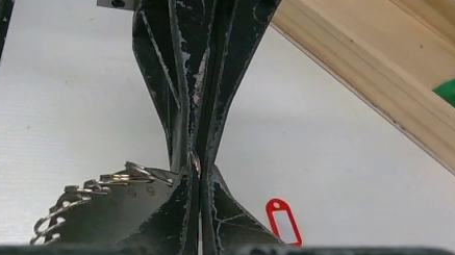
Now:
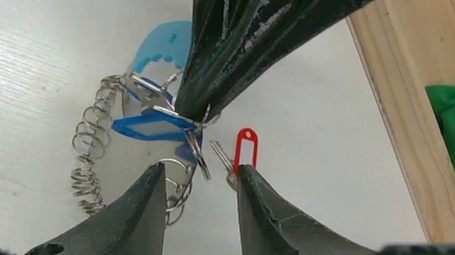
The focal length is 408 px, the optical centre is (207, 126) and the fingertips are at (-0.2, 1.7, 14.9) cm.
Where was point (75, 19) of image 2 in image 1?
[62, 162]
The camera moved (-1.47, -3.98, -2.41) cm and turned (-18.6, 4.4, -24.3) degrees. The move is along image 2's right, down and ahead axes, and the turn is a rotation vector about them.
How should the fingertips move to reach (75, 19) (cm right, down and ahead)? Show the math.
Match in image 1: (62, 162)
Lens distortion: small
With the camera's turn undone = (62, 162) rotated by (18.6, -4.4, 24.3) degrees = (45, -46)
Disparity in y = -46 - 19 = -65 px
Pixels from centre = -46 - 126 = -172 px
Depth = (focal length * move down - pixels from centre * move ahead) / disparity = (408 * (-3.98) - (-172) * (-2.41)) / (-65) = (-1623.84 - 414.52) / (-65) = -2038.36 / (-65) = 31.4 cm
Right of the camera = (x - centre x) * depth / focal length = (75 - 207) * 31.4 / 408 = -10.2 cm
Down from the camera = (y - centre y) * depth / focal length = (19 - 126) * 31.4 / 408 = -8.2 cm
From the fingertips = (right, down, depth) - fingertips = (-10.2, -8.2, 31.4) - (-0.2, 1.7, 14.9) = (-10.0, -9.9, 16.5) cm
Between the fingers? no
